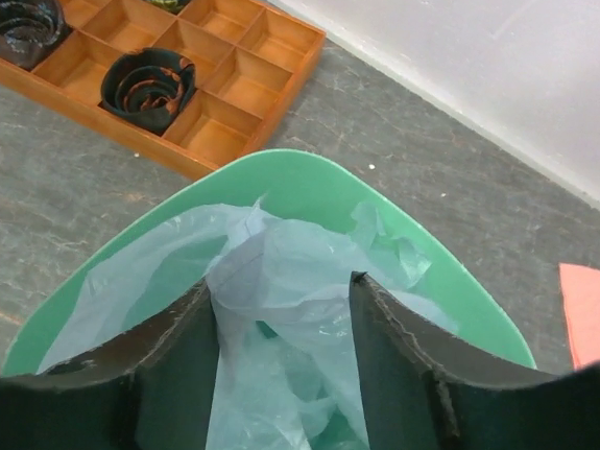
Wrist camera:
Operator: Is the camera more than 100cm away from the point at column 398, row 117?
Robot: No
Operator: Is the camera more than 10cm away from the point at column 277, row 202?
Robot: Yes
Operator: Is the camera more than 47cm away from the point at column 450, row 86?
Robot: Yes
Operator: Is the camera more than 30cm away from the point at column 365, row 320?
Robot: No
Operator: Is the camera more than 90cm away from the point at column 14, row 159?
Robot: No
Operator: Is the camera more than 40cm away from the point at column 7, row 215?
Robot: Yes
